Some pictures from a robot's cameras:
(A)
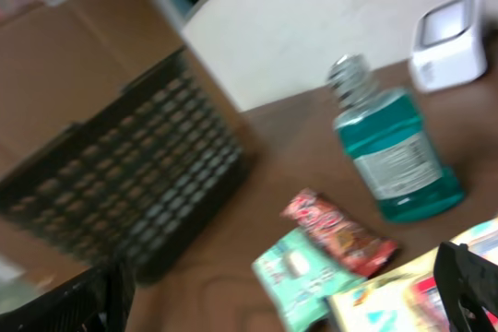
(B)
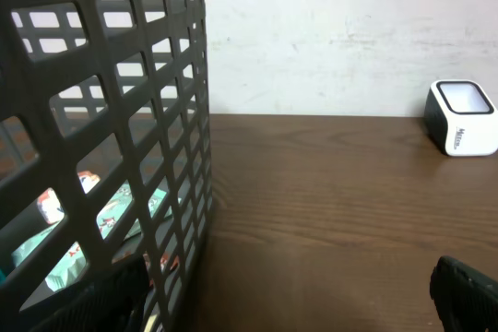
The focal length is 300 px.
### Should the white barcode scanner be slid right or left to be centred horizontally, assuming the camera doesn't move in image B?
left

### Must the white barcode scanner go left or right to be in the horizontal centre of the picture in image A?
left

